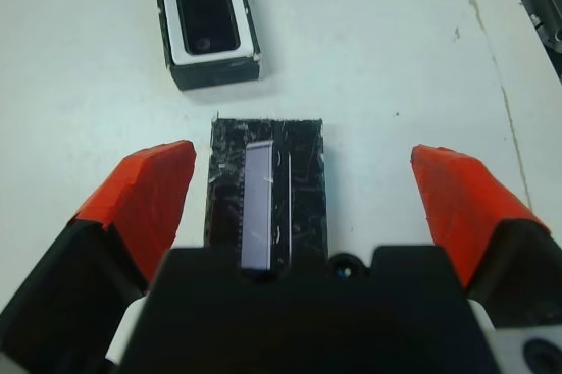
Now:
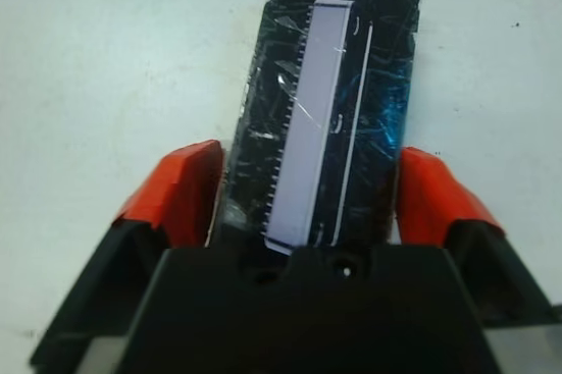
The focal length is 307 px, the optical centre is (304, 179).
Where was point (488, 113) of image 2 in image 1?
[389, 190]
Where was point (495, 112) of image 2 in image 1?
[394, 188]
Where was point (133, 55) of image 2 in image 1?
hidden
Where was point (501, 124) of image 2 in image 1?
[401, 197]
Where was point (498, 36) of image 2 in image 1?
[385, 127]
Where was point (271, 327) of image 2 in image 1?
on the gripper
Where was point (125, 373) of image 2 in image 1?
on the gripper
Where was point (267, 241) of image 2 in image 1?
hidden
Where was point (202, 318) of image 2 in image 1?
on the gripper
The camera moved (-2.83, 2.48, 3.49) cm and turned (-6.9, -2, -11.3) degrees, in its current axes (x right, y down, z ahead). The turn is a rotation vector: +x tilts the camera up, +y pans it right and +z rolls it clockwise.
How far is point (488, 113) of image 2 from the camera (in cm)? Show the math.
Same point in image 1: (389, 190)
Lens distortion: small
With the camera's turn undone = (389, 190) rotated by (6.9, 2, 11.3) degrees = (400, 171)
Disparity in x = 400 − 488 = -88 px
Pixels from centre = 400 − 304 = 96 px
Depth = (focal length × move right − pixels from centre × move ahead) ÷ disparity = (307 × (-2.83) − 96 × 3.49) ÷ (-88) = (-868.81 − 335.04) ÷ (-88) = -1203.85 ÷ (-88) = 13.7 cm
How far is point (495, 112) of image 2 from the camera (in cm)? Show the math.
Same point in image 1: (394, 188)
Lens distortion: small
With the camera's turn undone = (394, 188) rotated by (6.9, 2, 11.3) degrees = (406, 170)
Disparity in x = 406 − 495 = -89 px
Pixels from centre = 406 − 304 = 102 px
Depth = (focal length × move right − pixels from centre × move ahead) ÷ disparity = (307 × (-2.83) − 102 × 3.49) ÷ (-89) = (-868.81 − 355.98) ÷ (-89) = -1224.79 ÷ (-89) = 13.8 cm
